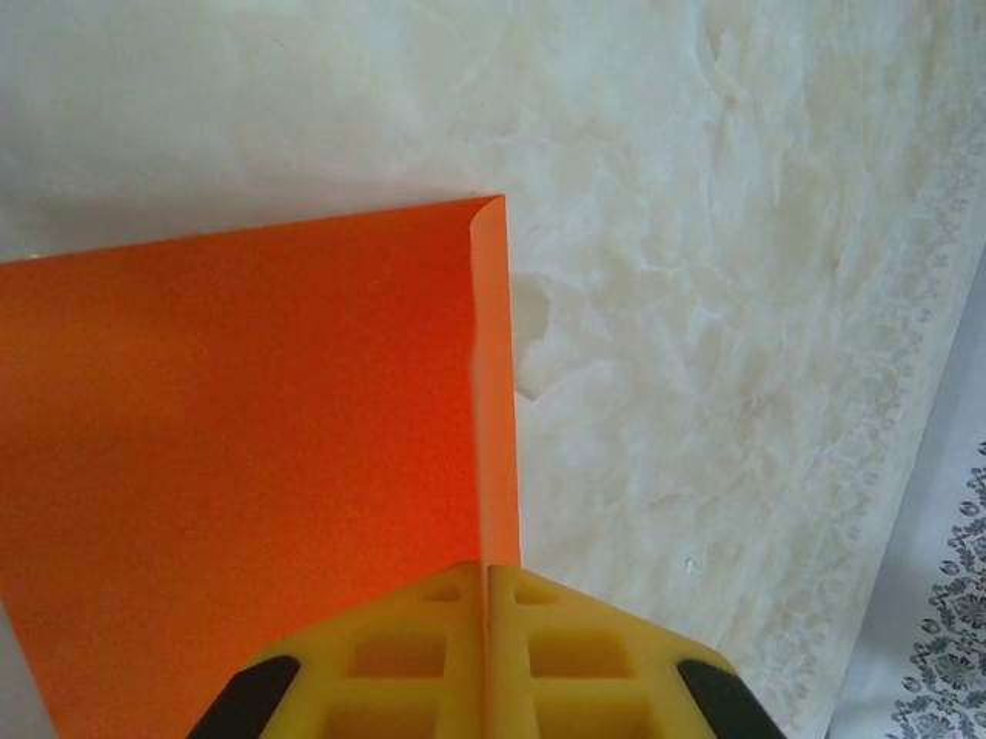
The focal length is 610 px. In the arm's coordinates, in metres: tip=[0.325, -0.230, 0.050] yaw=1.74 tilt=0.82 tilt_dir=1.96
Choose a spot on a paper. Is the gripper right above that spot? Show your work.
Paper: pixel (248, 464)
Spot straight below the gripper: (369, 521)
Error right in the image ≈ -0.020 m
Error up in the image ≈ 0.018 m
Image right, in the arm's axes = (cos(yaw), sin(yaw)) = (cos(1.74), sin(1.74)) = (-0.168, 0.986)
Image up, in the arm's axes = (-sin(yaw), cos(yaw)) = (-0.986, -0.168)
Move = error right × image right + error up × image up = -0.020 × (-0.168, 0.986) + 0.018 × (-0.986, -0.168) = (-0.014, -0.023) m
Target = tip + move = (0.325, -0.230) + (-0.014, -0.023) = (0.311, -0.253) m
Distance to move = √((-0.014)² + (-0.023)²) = 0.027 m
Lined up (within 0.02 m)? 0.027 ≥ 0.02, so no
